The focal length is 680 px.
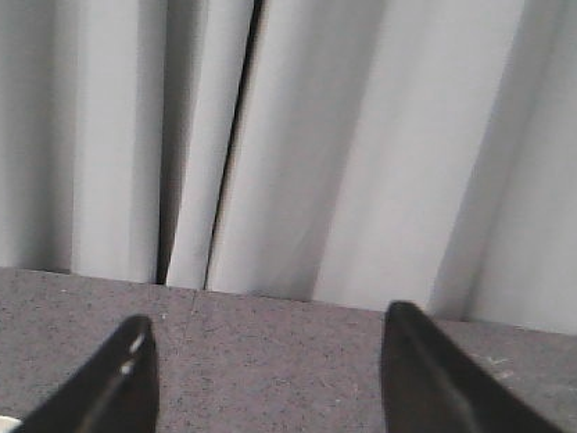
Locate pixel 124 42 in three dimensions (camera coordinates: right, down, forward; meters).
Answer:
(-0.143, -0.151, 0.583)

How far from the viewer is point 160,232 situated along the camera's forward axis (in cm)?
70.6

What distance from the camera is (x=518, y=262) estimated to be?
739mm

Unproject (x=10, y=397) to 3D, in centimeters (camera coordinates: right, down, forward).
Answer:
(-22.8, 14.8, 56.7)

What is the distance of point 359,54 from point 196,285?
0.292 metres

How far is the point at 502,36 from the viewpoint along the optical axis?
0.583m

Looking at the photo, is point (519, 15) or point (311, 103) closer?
point (519, 15)

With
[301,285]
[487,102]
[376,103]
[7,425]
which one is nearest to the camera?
[7,425]

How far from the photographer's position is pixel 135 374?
0.093 m

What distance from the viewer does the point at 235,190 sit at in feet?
2.171

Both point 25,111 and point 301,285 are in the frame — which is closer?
point 25,111

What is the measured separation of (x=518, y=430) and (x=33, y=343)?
1.999 ft

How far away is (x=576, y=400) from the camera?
65.7cm

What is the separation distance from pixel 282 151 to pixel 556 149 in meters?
0.266

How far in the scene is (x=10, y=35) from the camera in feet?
1.966

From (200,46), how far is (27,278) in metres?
0.306

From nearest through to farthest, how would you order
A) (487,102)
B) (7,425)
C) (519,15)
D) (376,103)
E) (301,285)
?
1. (7,425)
2. (519,15)
3. (487,102)
4. (376,103)
5. (301,285)

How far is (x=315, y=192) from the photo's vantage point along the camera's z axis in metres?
0.698

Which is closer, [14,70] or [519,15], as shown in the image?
[519,15]

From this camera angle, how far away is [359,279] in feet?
2.459

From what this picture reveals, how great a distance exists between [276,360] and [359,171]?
0.666 ft

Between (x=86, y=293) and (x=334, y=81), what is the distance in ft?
1.074

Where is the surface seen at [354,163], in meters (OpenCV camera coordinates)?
(0.067, -0.054, 0.692)
